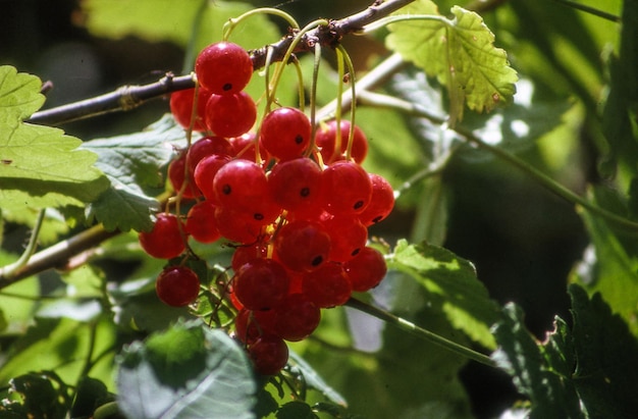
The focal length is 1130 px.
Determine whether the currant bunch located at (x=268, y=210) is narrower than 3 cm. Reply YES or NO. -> NO
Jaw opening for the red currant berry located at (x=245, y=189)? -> 0.8 cm
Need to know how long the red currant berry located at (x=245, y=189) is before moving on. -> 1.2 cm
